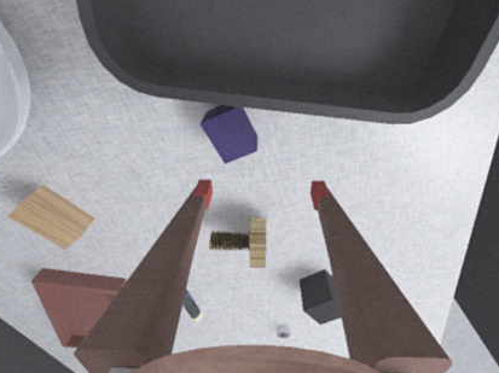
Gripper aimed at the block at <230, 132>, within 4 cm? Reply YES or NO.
YES
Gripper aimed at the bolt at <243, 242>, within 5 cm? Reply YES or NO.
NO
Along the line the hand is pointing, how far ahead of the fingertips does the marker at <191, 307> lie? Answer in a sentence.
Moving straight along its axis, the tool tip reaches the level of the marker at <191, 307> after 6.0 cm.
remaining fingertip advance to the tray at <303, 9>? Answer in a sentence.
For the fingertips to be even with the tray at <303, 9>, the arm must advance 7.2 cm.
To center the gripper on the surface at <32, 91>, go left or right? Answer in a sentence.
For alignment with the surface at <32, 91>, the direction of travel is left.
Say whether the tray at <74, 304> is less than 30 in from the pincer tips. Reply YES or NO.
YES
